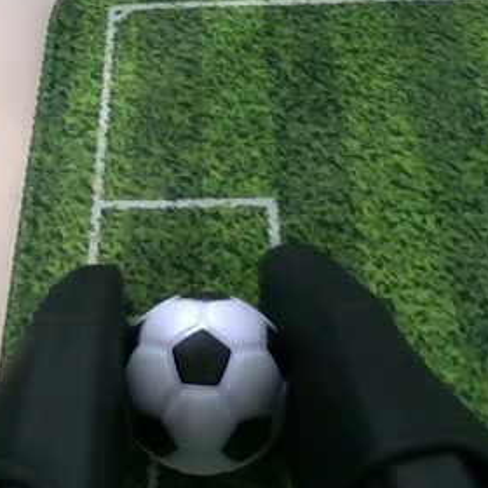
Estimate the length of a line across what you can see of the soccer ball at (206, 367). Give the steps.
Real span ≈ 2.1 cm
Opposite edges: (206, 295), (206, 474)
Apparent span = 474 − 295 = 179 px
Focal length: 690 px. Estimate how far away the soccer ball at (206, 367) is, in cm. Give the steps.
Depth = focal length × real span ÷ apparent span = 690 × 2.1 ÷ 179 = 8.1 cm
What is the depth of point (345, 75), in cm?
12.8
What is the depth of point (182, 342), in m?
0.079
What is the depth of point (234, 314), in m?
0.081
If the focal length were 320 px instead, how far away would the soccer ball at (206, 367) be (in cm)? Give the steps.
Depth = focal length × real span ÷ apparent span = 320 × 2.1 ÷ 179 = 3.8 cm
